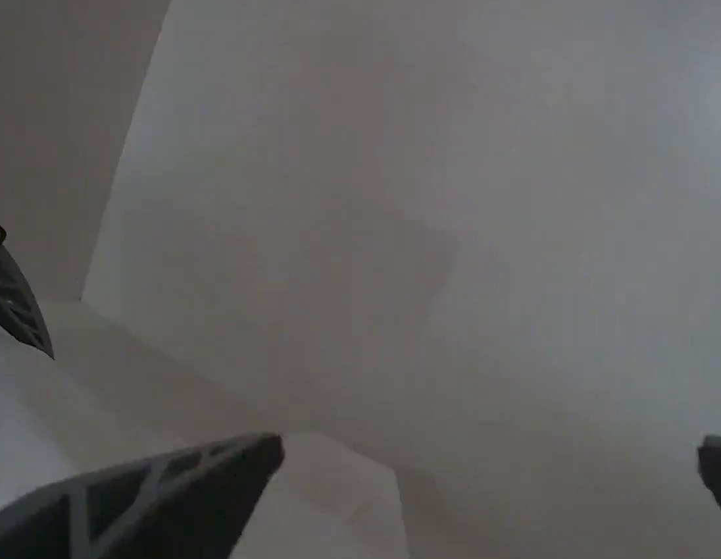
Check whether the distance from the camera to pixel (240, 420) exceeds 500 mm. (yes/no) yes
Check whether the distance from the camera to pixel (624, 413) exceeds 400 mm. (yes/no) yes
Check whether the distance from the camera to pixel (573, 548) exceeds 1000 mm. (yes/no) no
Check whether the distance from the camera to pixel (168, 242) exceeds 610 mm. (yes/no) yes
Check whether the distance from the camera to pixel (384, 365) exceeds 1000 mm. (yes/no) no
Check whether the distance from the camera to pixel (529, 7) exceeds 300 mm. (yes/no) yes
Report the depth value at pixel (105, 535). Around 78 mm.
